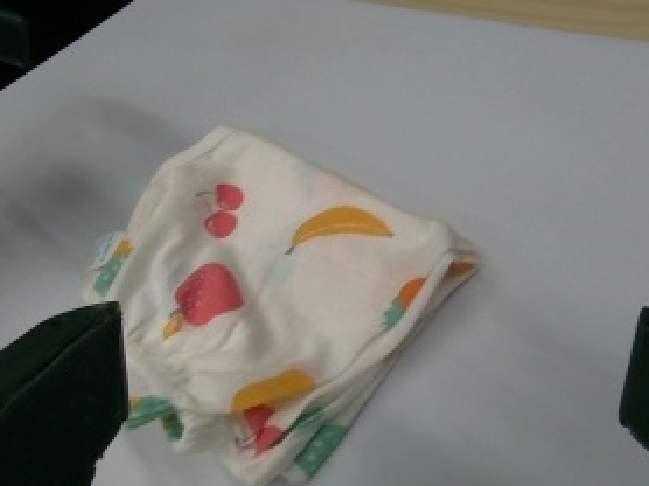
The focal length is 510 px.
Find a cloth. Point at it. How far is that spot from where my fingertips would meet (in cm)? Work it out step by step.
Where the fingertips would meet: pixel (361, 319), depth ≈ 11.2 cm
Cloth: pixel (278, 300), depth ≈ 21.3 cm
Forward = object depth - fingertip depth = 21.3 - 11.2 = 10.1 cm
Right of the fingertips ≈ -2.6 cm
Down from the fingertips ≈ -0.1 cm
Total distance = √(forward² + right² + down²) = √(10.1² + (-2.6)² + (-0.1)²) = 10.4 cm
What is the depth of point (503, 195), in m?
0.231
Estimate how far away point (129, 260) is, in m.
0.221
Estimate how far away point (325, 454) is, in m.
0.177
